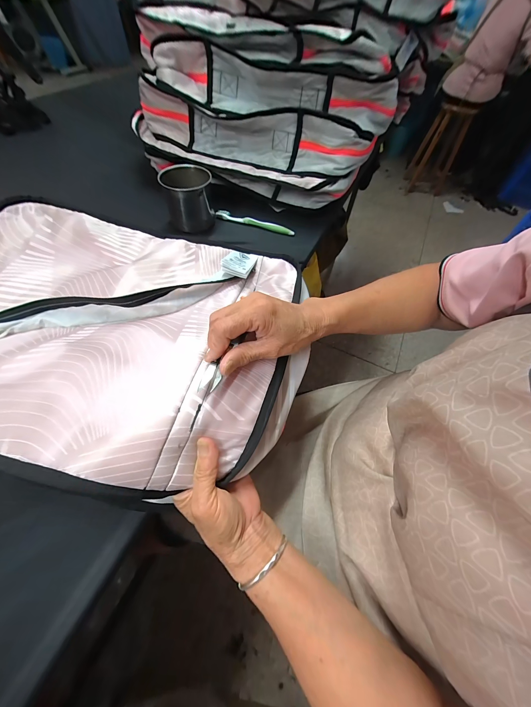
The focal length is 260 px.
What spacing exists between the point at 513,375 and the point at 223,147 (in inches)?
27.55

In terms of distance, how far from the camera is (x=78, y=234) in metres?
0.408

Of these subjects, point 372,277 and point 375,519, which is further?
point 372,277

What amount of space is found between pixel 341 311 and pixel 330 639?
0.293 m

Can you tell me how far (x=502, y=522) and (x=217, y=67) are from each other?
79.9 centimetres

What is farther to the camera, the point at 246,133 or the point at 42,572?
the point at 246,133

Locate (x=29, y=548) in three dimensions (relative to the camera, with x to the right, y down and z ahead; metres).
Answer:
(-0.244, 0.201, 0.271)

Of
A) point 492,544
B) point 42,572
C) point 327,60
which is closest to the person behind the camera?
point 492,544

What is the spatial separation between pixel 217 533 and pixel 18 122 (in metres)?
1.184

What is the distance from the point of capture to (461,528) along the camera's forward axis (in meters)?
0.158

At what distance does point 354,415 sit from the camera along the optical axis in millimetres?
373

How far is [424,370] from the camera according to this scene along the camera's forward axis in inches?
9.64

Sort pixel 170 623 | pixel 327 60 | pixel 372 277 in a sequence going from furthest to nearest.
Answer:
pixel 372 277 → pixel 170 623 → pixel 327 60

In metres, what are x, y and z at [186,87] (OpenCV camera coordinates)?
(-0.162, -0.549, 0.519)

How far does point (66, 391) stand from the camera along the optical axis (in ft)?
0.854

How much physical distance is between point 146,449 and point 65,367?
0.141 m

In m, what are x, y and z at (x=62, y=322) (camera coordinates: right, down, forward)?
(-0.265, -0.041, 0.337)

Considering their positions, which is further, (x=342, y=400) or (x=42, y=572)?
(x=342, y=400)

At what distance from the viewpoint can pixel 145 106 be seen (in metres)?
0.562

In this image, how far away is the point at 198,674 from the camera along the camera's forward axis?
28.33 inches

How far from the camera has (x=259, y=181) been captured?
0.565 metres

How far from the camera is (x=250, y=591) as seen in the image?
237 mm

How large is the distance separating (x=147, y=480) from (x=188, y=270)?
294 millimetres
